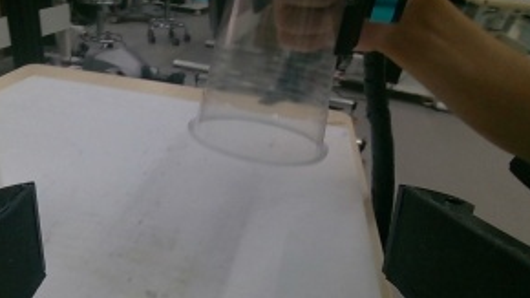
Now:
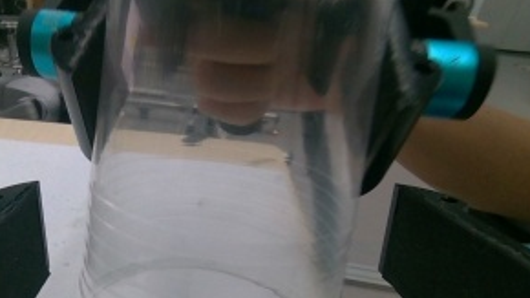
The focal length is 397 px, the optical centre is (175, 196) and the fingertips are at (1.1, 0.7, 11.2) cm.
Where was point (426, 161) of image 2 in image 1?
[471, 106]
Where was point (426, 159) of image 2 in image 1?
[470, 104]
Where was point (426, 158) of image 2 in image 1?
[470, 102]
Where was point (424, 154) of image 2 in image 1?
[468, 99]
